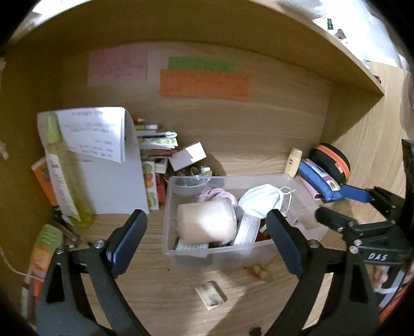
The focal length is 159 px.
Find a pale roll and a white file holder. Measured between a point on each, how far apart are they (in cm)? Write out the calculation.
Pale roll: pixel (207, 223), depth ≈ 17.9 cm
White file holder: pixel (114, 186), depth ≈ 24.8 cm
Difference across the image ≈ 16.9 cm
Depth difference = 24.8 − 17.9 = 6.9 cm
Distance = √(difference across the image² + depth difference²) = √(16.9² + 6.9²) = 18.3 cm
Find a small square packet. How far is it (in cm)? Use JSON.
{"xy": [211, 299], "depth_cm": 15.1}
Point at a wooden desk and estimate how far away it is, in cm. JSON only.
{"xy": [155, 289], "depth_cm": 16.1}
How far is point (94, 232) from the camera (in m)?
0.223
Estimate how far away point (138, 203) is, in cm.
27.7
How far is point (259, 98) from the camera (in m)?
0.352
